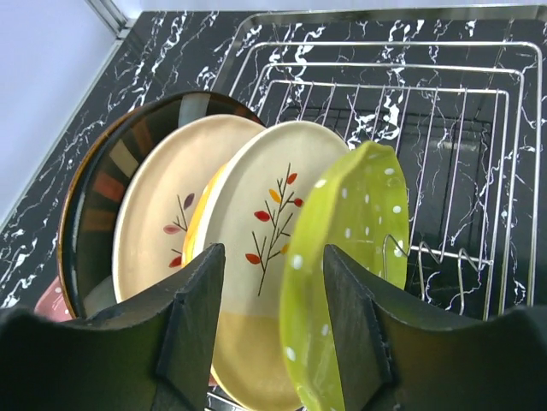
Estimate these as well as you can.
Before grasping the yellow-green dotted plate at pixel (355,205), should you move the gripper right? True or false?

true

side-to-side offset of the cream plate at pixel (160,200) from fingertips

7.4 cm left

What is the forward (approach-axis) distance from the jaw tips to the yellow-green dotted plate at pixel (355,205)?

6.2 cm

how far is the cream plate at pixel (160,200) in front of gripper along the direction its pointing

6.3 cm

